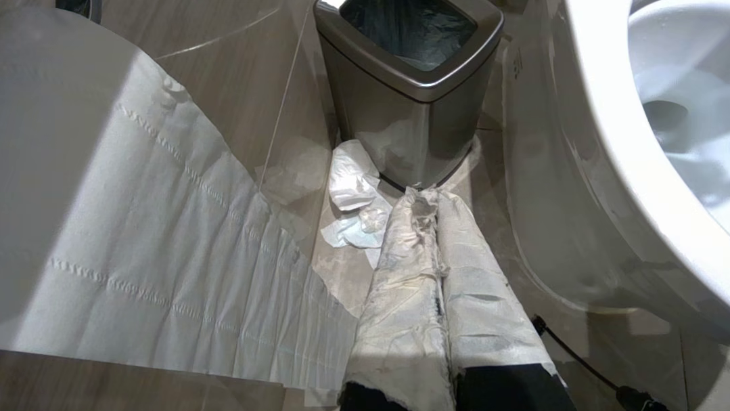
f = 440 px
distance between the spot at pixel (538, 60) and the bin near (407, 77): 0.252 m
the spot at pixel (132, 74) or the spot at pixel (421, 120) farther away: the spot at pixel (421, 120)
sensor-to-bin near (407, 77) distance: 0.515 m
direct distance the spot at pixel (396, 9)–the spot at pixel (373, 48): 0.121 m
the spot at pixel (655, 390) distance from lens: 0.622 m
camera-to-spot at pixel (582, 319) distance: 0.674 m
